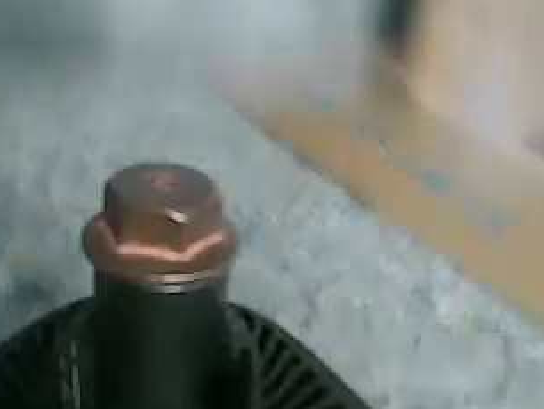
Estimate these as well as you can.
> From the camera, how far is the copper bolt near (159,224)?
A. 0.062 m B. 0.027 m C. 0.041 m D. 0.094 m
D
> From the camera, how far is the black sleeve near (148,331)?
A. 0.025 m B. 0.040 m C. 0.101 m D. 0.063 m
C
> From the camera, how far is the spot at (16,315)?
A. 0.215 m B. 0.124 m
A
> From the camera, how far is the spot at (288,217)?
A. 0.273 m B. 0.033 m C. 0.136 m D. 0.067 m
A
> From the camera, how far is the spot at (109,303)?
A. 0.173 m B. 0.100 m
B
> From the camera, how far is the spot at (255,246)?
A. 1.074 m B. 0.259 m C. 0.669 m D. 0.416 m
B
